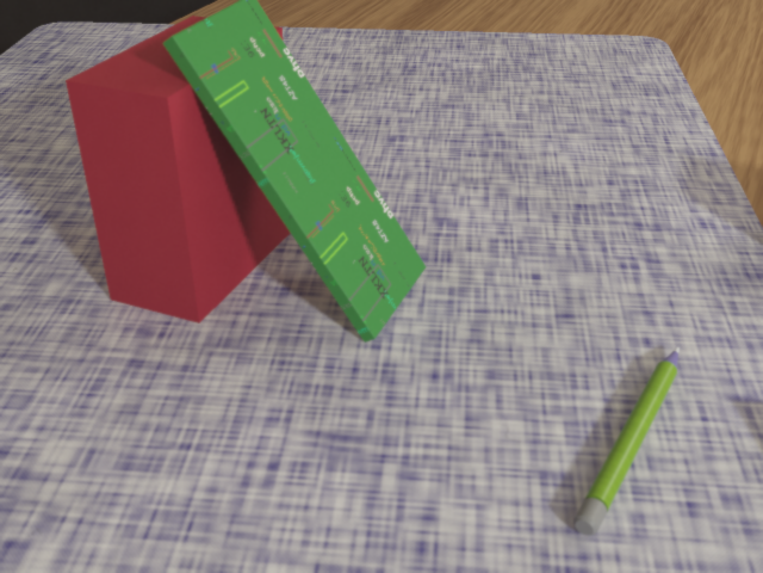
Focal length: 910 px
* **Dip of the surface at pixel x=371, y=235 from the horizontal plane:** 55°
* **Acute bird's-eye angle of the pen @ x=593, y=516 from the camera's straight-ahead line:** 31°
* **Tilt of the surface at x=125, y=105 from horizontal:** 90°
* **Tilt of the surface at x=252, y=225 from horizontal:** 90°
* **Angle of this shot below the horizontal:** 33°
